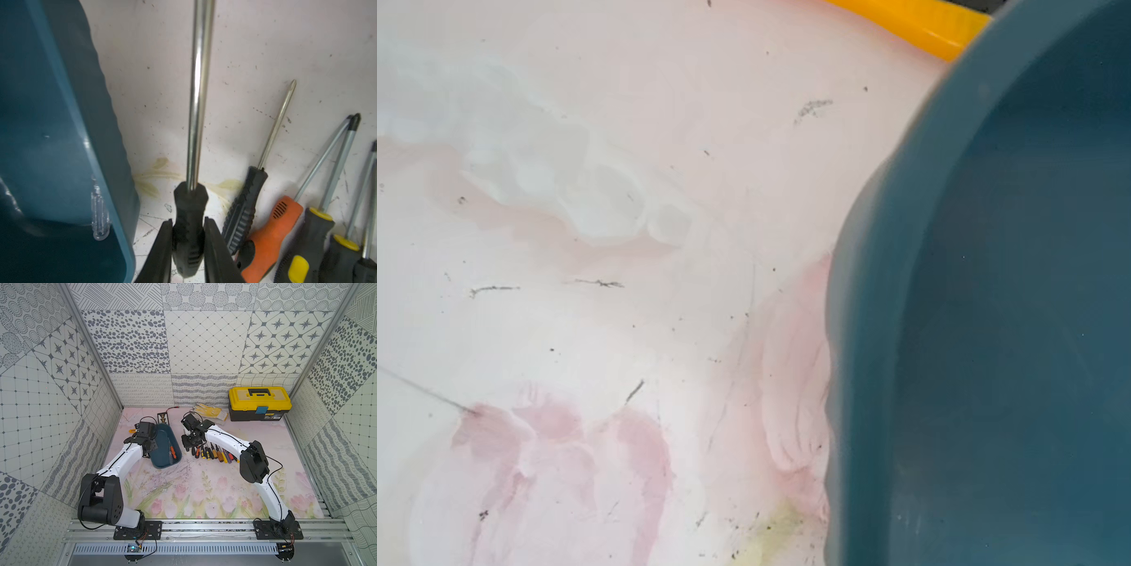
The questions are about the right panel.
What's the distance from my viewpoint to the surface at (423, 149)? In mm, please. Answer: about 242 mm
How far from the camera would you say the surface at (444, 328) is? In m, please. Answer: about 0.226 m
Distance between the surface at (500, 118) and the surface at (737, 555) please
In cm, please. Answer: about 17.8 cm
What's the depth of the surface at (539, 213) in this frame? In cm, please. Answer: about 22.9 cm
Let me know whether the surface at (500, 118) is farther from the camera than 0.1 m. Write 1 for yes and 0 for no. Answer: 1
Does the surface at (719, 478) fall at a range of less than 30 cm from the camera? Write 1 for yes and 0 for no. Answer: 1
